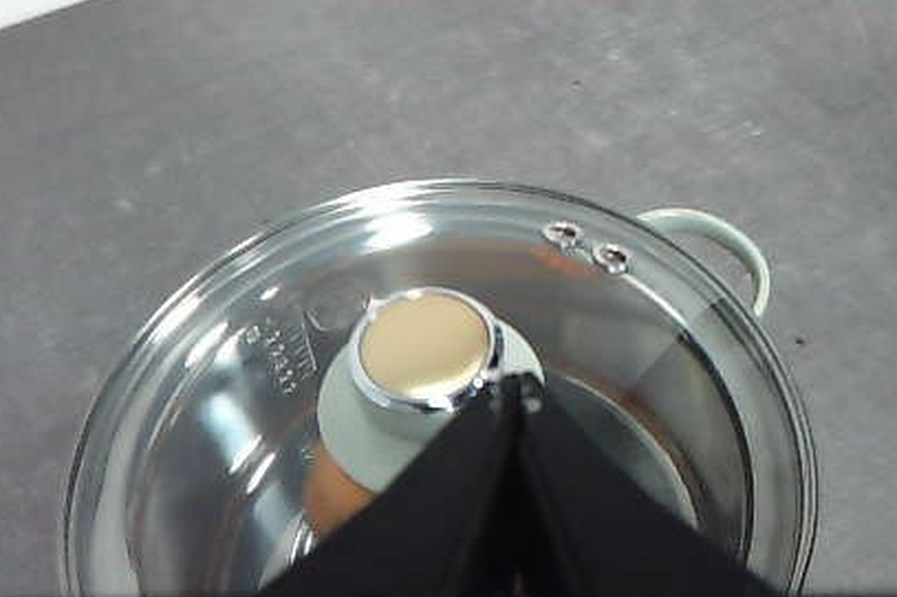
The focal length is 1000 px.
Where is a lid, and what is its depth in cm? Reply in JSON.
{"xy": [708, 406], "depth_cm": 37.7}
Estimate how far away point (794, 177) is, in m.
0.598
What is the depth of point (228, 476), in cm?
38.6
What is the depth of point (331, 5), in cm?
73.2
